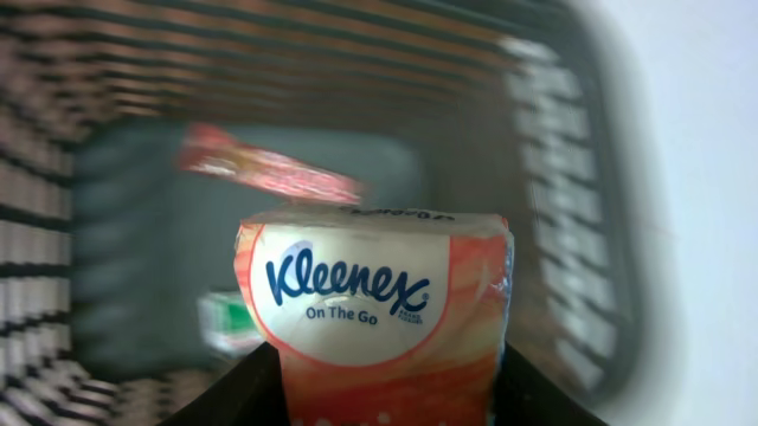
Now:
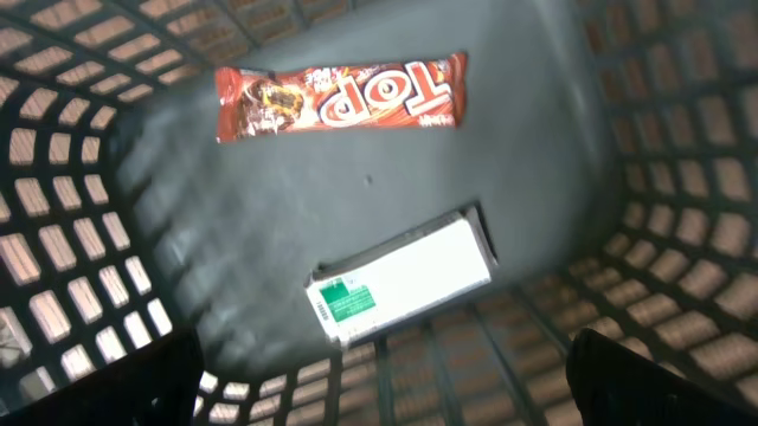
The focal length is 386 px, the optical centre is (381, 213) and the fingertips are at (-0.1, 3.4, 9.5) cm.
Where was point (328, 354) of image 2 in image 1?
[203, 363]
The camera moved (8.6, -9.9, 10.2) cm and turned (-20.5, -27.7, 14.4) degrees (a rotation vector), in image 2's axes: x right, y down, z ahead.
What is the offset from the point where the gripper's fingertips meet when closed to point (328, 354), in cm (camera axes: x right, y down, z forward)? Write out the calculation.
In image 1: (203, 363)
Lens distortion: small
With the camera's turn undone = (203, 363) rotated by (20.5, 27.7, -14.4) degrees = (426, 223)
Shift in y = 223 - 354 = -131 px
Pixels from centre = 223 - 213 = 10 px
Depth = (focal length * move down - pixels from centre * move ahead) / shift = (386 * (-9.9) - 10 * 10.2) / (-131) = (-3821.4 - 102) / (-131) = -3923.4 / (-131) = 29.9 cm
Right of the camera = (x - centre x) * depth / focal length = (328 - 381) * 29.9 / 386 = -4.1 cm
Down from the camera = (y - centre y) * depth / focal length = (354 - 213) * 29.9 / 386 = 10.9 cm
From the fingertips = (right, down, depth) - fingertips = (-4.1, 10.9, 29.9) - (-0.1, 3.4, 9.5) = (-4.0, 7.5, 20.4) cm
If I closed now, would that point be between the fingertips? no
